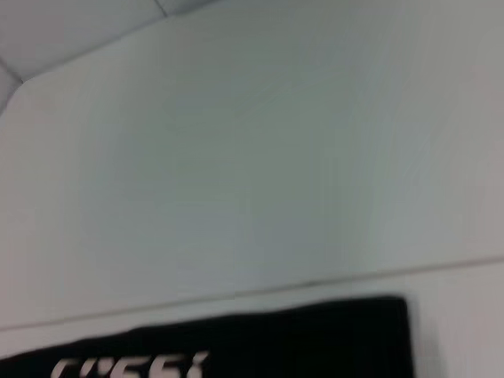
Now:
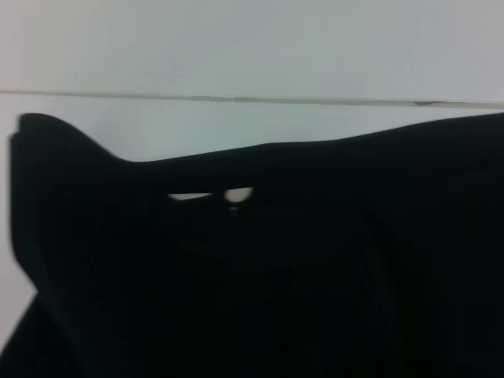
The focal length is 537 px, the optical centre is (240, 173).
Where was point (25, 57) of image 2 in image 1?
[40, 296]
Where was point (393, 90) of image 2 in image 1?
[288, 281]
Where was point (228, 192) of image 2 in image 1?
out of view
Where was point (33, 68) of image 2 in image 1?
[47, 305]
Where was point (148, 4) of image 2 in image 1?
[121, 231]
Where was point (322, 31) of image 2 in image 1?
[239, 237]
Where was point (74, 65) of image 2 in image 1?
[76, 297]
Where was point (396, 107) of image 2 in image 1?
[291, 295]
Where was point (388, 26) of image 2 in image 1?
[281, 225]
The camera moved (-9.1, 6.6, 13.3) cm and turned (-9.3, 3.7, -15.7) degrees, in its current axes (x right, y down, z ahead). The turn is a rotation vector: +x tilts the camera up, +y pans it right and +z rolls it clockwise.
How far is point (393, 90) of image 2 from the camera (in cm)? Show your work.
Same point in image 1: (288, 281)
Lens distortion: small
With the camera's turn undone = (288, 281) rotated by (9.3, -3.7, 15.7) degrees = (234, 197)
Parallax in x = 234 - 393 = -159 px
Pixels from centre = 234 - 240 = -6 px
Depth = (focal length × move right - pixels from centre × move ahead) / parallax = (537 × (-9.1) - (-6) × 13.3) / (-159) = (-4886.7 - (-79.8)) / (-159) = -4806.9 / (-159) = 30.2 cm
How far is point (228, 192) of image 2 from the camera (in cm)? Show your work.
Same point in image 1: out of view, so can't triangulate
Depth by eye ≈ 30.0 cm
